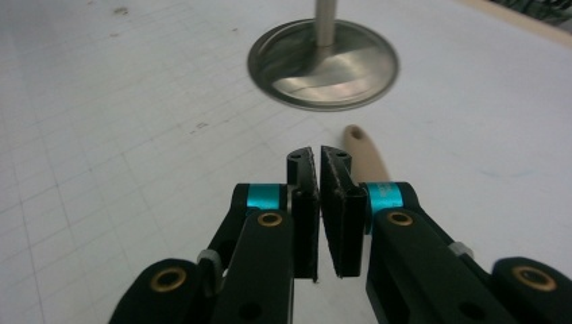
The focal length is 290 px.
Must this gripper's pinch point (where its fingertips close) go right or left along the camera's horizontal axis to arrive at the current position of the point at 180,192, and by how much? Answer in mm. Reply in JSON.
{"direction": "left", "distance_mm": 83}

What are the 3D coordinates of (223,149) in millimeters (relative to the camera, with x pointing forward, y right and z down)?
(226, -48, -10)

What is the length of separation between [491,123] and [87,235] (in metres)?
0.308

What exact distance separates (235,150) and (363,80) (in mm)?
130

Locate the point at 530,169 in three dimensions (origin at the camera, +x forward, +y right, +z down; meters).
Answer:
(0.207, 0.175, 0.005)

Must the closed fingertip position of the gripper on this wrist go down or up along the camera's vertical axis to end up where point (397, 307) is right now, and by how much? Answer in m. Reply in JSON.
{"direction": "down", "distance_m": 0.021}

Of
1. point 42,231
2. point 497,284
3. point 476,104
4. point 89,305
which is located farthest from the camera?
point 476,104

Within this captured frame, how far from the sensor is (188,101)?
0.258m

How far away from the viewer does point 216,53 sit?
0.301 meters

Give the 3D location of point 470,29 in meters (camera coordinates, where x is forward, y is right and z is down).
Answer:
(0.314, 0.200, -0.144)

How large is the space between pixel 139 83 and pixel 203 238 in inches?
6.91

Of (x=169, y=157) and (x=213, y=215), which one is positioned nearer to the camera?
(x=213, y=215)

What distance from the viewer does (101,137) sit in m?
0.237

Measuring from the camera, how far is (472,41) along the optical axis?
0.986 ft

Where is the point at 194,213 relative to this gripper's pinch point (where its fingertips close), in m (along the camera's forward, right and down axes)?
(0.082, -0.069, 0.026)

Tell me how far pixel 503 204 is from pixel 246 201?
192 millimetres

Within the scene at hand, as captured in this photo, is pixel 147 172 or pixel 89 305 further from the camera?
pixel 147 172

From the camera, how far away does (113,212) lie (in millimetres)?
197

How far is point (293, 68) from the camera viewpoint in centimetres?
27.4

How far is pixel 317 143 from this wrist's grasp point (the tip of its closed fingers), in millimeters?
118

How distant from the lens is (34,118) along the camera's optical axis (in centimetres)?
25.3

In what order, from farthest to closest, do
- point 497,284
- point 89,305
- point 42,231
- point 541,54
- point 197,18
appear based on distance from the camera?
point 197,18
point 541,54
point 42,231
point 89,305
point 497,284

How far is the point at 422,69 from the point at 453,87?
0.033m

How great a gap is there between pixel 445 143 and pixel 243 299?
0.223 metres

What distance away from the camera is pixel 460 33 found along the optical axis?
31.0cm

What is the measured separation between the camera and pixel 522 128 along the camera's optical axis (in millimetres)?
229

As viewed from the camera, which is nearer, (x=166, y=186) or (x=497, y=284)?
(x=497, y=284)
